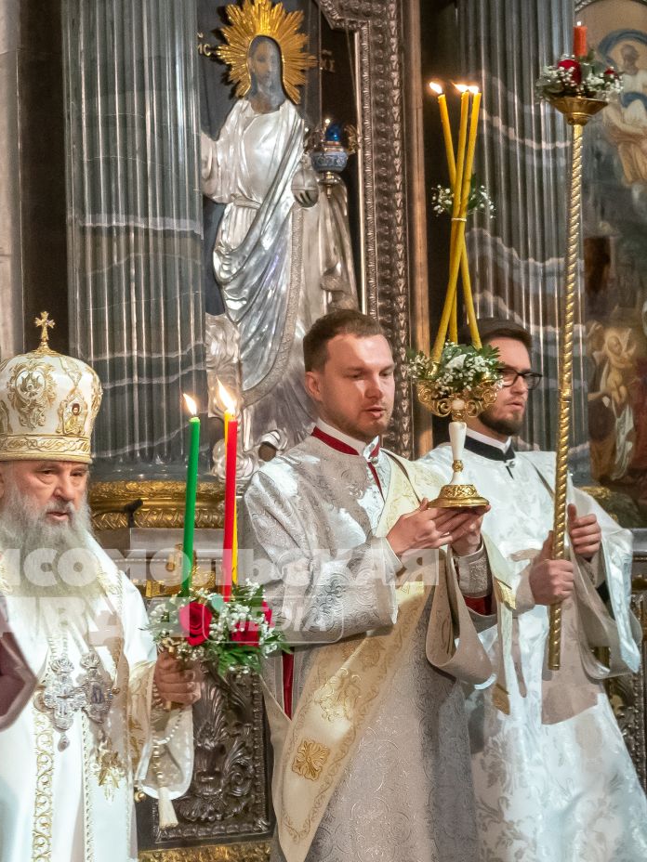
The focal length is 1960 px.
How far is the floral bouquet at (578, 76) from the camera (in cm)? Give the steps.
Opposite edges: (537, 80), (620, 84)
Actual size ≈ 20.1 cm
Apparent size = √((620 − 537)² + (84 − 80)²) = 83 px
Distance from the camera = focal length × actual size ÷ apparent size = 1960 × 20.1 ÷ 83 = 474.7 cm
